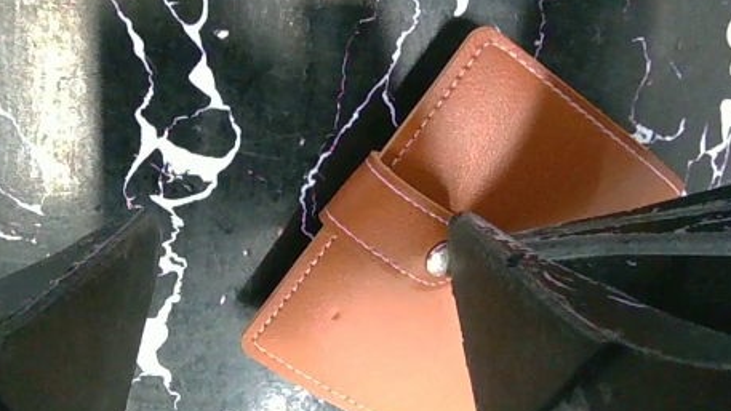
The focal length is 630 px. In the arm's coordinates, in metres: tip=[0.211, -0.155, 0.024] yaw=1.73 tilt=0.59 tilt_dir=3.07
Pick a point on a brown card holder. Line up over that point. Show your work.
Brown card holder: at (499, 143)
Going straight down, the gripper lands at: (290, 200)
Offset right in the image ≈ 0.050 m
Offset up in the image ≈ 0.018 m
Image right, in the arm's axes = (cos(yaw), sin(yaw)) = (cos(1.73), sin(1.73)) = (-0.159, 0.987)
Image up, in the arm's axes = (-sin(yaw), cos(yaw)) = (-0.987, -0.159)
Move = offset right × image right + offset up × image up = 0.050 × (-0.159, 0.987) + 0.018 × (-0.987, -0.159) = (-0.026, 0.046) m
Target = tip + move = (0.211, -0.155) + (-0.026, 0.046) = (0.185, -0.109) m
Length of the move = √((-0.026)² + 0.046²) = 0.053 m
Lined up already (within 0.02 m)? 0.053 ≥ 0.02, so no
